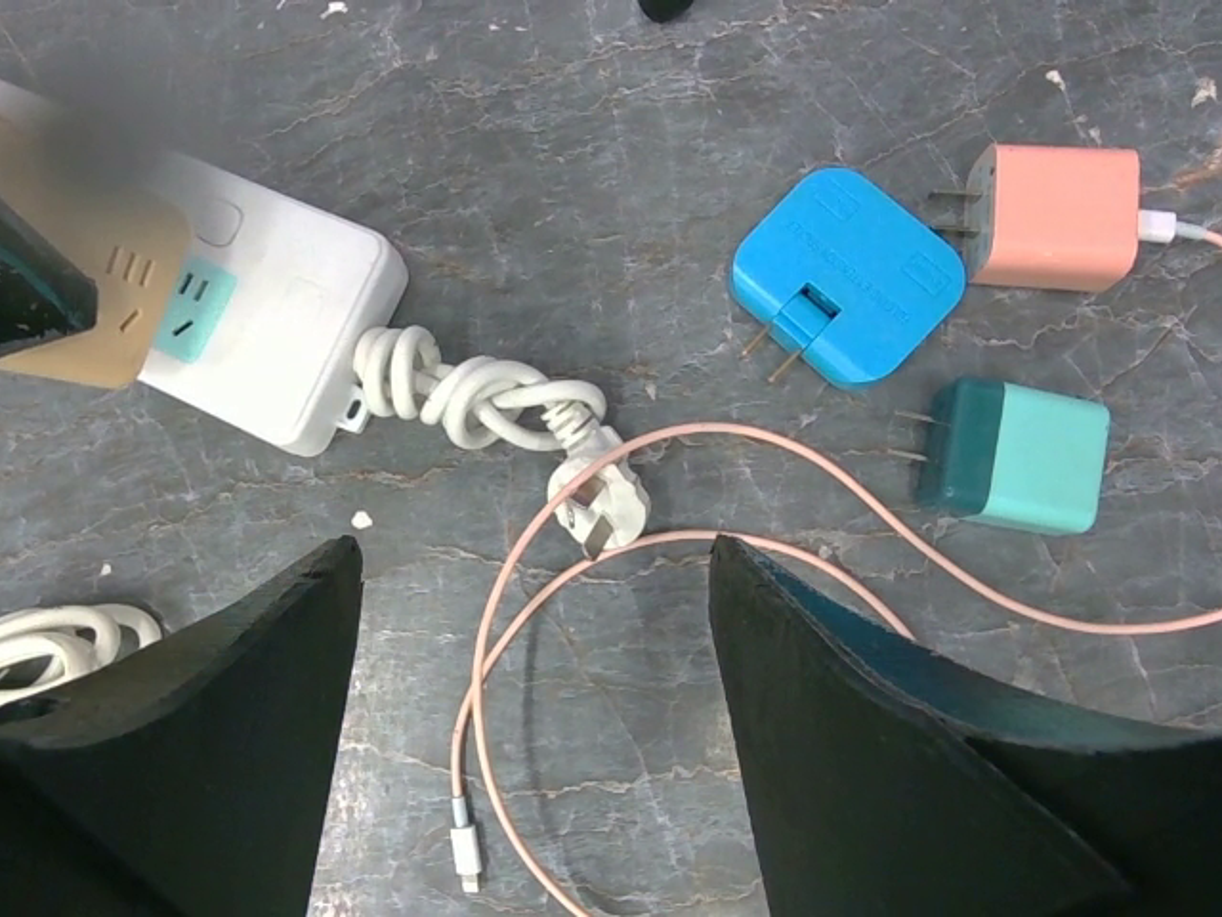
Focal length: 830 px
1. Suppose the blue plug at (846, 272) gets carried past the power strip at (312, 268) to its far side. Would it go left or right across the image?
left
2. The arm sets a ruler down so it separates the blue plug at (846, 272) from the power strip at (312, 268). Which side of the ruler is the blue plug at (846, 272) on in the image, left or right?
right
